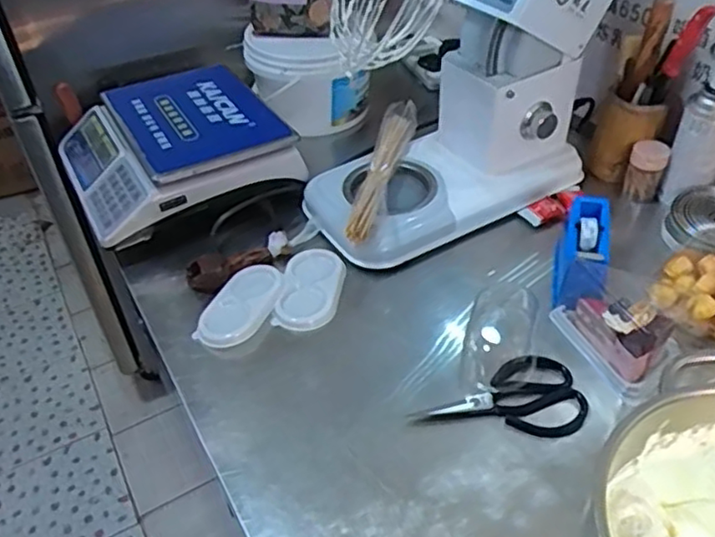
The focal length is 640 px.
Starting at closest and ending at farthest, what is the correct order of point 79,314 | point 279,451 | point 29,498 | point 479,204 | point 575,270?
point 279,451
point 575,270
point 479,204
point 29,498
point 79,314

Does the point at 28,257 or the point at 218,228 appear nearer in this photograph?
the point at 218,228

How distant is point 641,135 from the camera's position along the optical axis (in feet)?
3.123

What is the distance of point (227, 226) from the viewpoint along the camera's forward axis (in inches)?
37.66

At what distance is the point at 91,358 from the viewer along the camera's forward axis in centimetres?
175.3

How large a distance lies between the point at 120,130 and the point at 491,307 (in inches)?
24.94

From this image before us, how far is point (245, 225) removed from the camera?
38.02 inches

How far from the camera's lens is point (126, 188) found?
91.7 centimetres

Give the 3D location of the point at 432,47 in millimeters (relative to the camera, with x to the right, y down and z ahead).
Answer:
(151, -449, 1310)

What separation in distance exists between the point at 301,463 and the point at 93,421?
1.121m

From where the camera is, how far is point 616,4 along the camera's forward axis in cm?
97.2

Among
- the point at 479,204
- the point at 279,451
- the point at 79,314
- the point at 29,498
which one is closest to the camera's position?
the point at 279,451

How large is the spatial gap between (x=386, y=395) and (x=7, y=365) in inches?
56.34

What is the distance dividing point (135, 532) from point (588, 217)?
117.0 centimetres

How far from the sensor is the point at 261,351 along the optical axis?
0.800m

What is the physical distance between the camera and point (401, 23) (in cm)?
80.7

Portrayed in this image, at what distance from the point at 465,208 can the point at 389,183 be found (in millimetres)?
120

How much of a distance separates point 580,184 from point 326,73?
449mm

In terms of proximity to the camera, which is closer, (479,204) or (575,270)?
(575,270)

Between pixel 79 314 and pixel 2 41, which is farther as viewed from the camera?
pixel 79 314

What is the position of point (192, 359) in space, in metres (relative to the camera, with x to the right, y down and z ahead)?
(-0.205, 0.113, 0.785)

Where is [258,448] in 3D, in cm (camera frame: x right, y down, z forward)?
(-10.8, 19.7, 69.6)

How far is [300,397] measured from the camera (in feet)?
2.413
